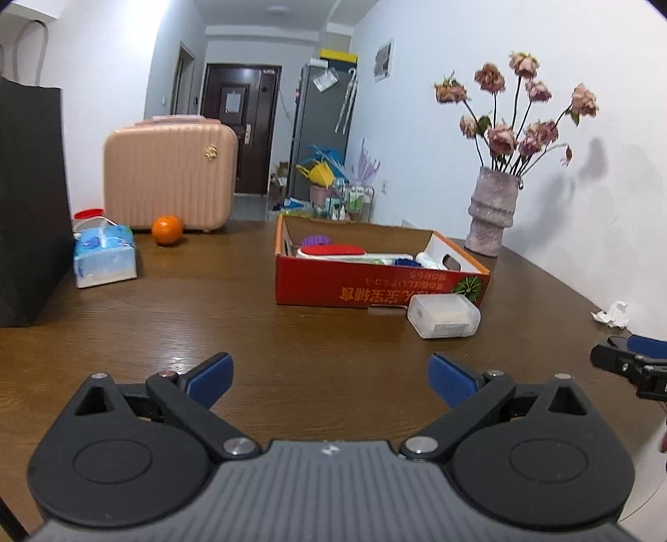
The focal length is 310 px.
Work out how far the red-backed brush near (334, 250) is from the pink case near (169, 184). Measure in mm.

374 millimetres

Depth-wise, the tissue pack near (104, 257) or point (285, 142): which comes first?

The tissue pack near (104, 257)

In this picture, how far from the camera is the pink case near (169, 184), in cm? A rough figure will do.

57 centimetres

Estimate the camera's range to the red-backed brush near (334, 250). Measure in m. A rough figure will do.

0.54 metres

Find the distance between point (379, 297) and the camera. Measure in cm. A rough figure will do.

43 centimetres

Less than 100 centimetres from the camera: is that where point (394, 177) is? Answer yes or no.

No

